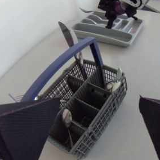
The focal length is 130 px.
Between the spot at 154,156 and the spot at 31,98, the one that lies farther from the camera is the spot at 154,156.
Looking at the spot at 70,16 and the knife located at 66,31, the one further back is the spot at 70,16.
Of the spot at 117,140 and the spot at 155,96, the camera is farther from the spot at 155,96.
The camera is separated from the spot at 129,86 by 40.0 centimetres.
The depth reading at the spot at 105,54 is 53.7 centimetres.
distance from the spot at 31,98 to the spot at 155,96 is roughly 34.7 centimetres
